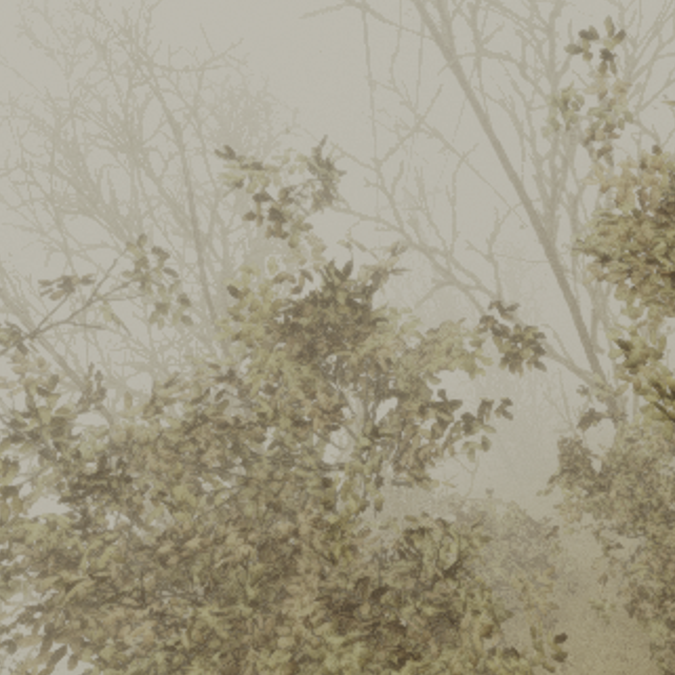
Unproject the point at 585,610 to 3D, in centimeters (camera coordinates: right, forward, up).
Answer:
(356, 930, -387)

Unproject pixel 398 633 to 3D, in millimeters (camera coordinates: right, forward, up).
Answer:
(489, 5095, -2204)

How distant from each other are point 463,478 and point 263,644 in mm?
22417

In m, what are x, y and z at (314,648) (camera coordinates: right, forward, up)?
(-0.12, 4.62, -2.06)

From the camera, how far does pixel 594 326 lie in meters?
8.20

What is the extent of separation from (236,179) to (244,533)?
2.49 m

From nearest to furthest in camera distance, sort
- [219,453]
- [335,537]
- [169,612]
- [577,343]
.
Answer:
[335,537]
[219,453]
[169,612]
[577,343]

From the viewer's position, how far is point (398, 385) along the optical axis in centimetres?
564

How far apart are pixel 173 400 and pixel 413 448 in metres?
1.90

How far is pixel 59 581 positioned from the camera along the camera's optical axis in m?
4.34

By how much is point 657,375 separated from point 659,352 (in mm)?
178

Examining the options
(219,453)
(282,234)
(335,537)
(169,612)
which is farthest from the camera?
(169,612)

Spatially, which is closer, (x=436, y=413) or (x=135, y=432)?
(x=135, y=432)

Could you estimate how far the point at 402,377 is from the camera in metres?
5.71

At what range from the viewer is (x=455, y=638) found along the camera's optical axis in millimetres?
6080

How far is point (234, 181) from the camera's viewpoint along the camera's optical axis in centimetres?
470

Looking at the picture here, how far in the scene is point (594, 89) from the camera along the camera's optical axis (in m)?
3.97

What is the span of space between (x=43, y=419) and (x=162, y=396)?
0.79m

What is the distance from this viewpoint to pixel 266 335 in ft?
17.1

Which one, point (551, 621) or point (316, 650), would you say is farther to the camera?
point (551, 621)

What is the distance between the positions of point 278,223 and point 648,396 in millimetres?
2609

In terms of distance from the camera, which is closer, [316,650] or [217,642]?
[316,650]

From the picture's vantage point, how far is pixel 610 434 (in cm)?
2615
